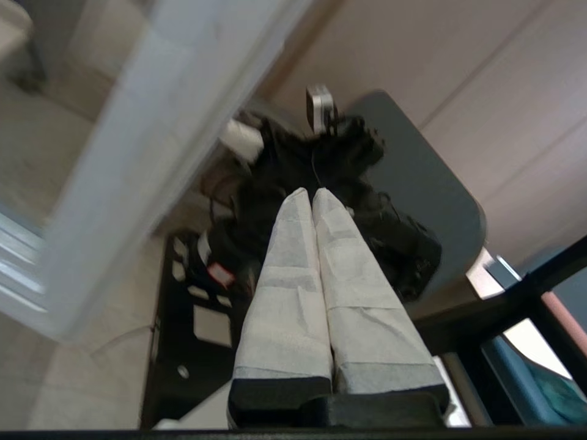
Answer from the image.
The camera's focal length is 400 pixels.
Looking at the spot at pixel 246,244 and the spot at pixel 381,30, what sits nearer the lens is the spot at pixel 246,244.
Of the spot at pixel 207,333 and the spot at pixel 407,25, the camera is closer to the spot at pixel 207,333.
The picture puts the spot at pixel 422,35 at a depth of 1.5 meters.
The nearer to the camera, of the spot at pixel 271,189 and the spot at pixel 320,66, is the spot at pixel 271,189.
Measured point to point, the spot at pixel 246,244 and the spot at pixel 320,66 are 1.2 meters apart.
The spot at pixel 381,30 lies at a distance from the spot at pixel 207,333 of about 1.3 meters.
